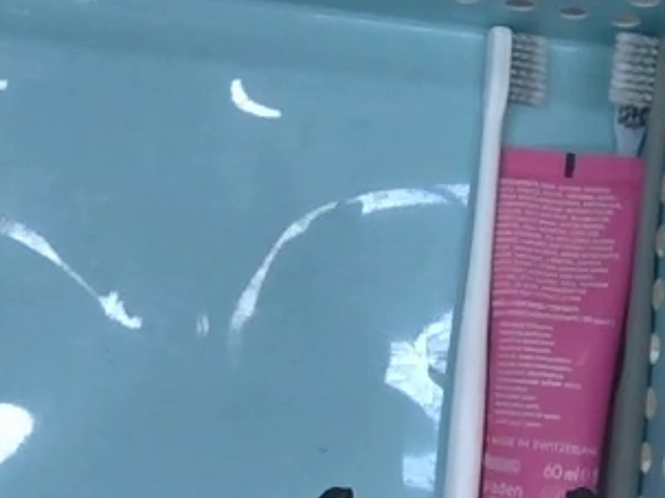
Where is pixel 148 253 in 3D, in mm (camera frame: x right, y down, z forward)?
(-49, 1, 271)

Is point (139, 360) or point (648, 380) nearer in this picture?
point (648, 380)

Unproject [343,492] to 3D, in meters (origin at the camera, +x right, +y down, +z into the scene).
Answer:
(0.002, 0.036, 0.140)

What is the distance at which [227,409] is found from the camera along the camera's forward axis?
10.54 inches

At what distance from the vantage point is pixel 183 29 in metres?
0.274

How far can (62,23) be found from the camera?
27.4 centimetres

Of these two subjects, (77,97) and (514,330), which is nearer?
(514,330)

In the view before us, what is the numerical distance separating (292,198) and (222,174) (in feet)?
0.067

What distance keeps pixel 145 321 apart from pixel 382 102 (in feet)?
0.293

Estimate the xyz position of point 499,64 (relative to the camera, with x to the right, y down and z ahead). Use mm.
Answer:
(47, -52, 264)

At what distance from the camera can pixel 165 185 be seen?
27.2cm

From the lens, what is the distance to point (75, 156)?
0.272m

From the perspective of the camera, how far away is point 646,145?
0.251 m

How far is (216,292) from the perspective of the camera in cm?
27.0

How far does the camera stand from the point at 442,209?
0.270 m

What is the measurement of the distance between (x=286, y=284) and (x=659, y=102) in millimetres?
114

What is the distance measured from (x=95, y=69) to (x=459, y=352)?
126mm

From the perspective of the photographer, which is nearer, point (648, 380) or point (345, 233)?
point (648, 380)

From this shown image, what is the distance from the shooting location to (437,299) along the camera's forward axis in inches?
10.59

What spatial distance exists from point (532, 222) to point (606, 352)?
41mm
